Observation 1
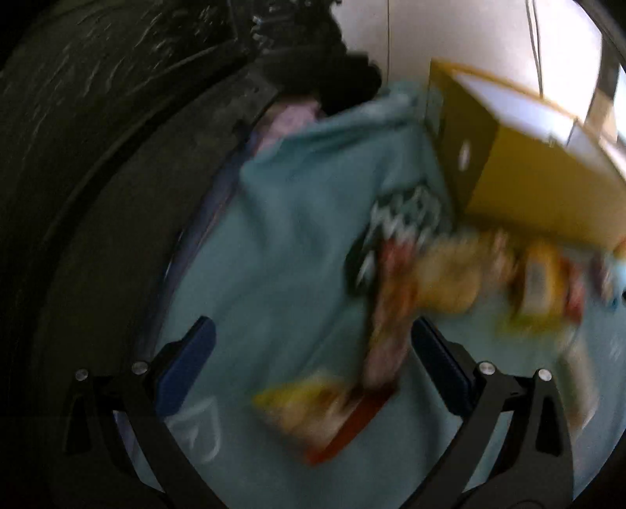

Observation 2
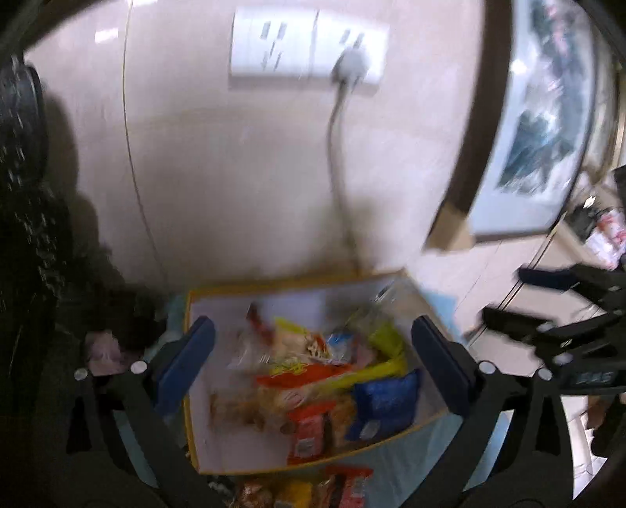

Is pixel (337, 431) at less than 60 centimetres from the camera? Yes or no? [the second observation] Yes
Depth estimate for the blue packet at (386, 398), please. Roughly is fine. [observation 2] 24 centimetres
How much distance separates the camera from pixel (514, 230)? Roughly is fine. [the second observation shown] 45 centimetres
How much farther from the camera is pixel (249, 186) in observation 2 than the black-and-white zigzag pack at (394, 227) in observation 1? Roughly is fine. 8 centimetres
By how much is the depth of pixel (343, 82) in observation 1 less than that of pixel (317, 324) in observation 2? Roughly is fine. 9 centimetres
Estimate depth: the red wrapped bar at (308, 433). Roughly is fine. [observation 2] 21 centimetres
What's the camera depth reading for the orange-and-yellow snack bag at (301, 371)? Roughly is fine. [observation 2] 28 centimetres
